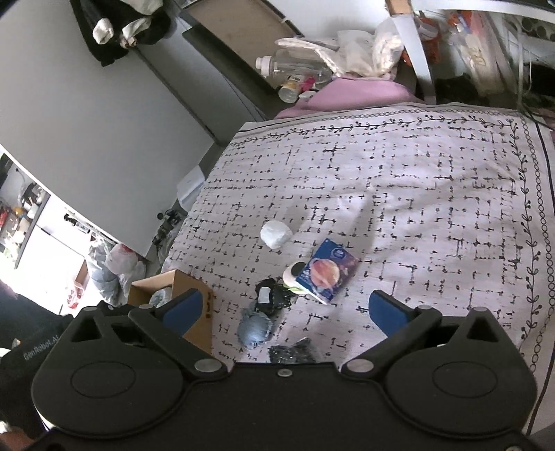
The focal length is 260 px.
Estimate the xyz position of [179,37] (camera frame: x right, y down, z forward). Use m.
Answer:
(-0.523, -0.956, 0.952)

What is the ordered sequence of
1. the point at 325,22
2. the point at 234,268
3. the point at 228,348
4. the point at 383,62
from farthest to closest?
the point at 325,22, the point at 383,62, the point at 234,268, the point at 228,348

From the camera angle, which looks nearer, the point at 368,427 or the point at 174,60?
the point at 368,427

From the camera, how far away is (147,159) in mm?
1324

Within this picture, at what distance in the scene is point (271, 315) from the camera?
0.369 meters

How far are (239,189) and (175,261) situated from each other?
8.59 inches

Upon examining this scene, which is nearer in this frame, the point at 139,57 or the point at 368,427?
the point at 368,427

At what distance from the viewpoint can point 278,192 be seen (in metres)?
0.492

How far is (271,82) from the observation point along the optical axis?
0.697 metres

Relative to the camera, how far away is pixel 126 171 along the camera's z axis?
1228mm

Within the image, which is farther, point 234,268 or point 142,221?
point 142,221

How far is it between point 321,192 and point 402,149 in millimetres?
160

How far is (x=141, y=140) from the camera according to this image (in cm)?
126.9

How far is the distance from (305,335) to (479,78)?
80.8 cm

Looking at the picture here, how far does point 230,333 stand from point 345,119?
0.462 metres

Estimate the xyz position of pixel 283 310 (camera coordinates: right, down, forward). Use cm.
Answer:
(-0.2, 11.7, 36.3)

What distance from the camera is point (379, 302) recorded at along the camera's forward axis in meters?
0.113

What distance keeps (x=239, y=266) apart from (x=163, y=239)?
3.377 feet

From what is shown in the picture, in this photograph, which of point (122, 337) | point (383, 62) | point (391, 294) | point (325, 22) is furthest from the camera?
point (325, 22)

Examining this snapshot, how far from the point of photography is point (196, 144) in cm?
158.0

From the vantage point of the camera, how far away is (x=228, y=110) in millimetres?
1384

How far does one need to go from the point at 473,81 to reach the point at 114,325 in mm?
904

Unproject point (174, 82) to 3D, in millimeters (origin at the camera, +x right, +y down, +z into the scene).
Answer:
(-666, -884, 1286)
